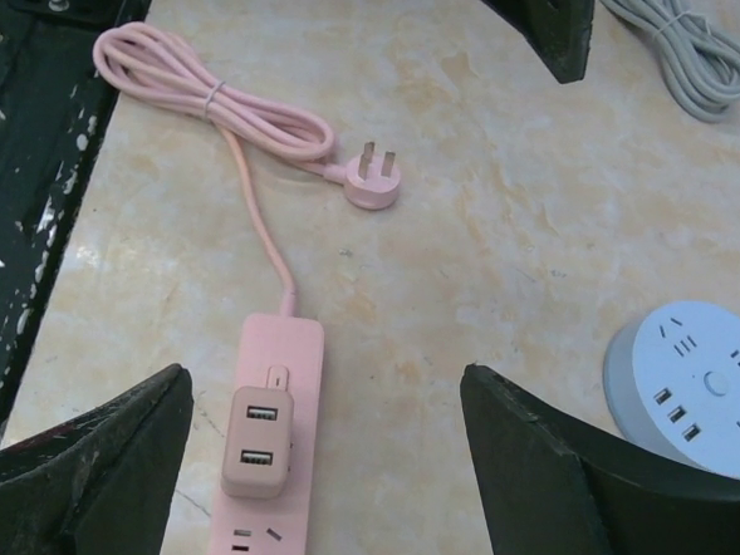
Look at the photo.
Working rightmost-first in the camera view, which should be grasped before the other, the tan USB plug or the white power strip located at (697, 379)?

the white power strip

After rotating the frame by 180°, which direction from the tan USB plug, left or right, would you look to find the white power strip?

left

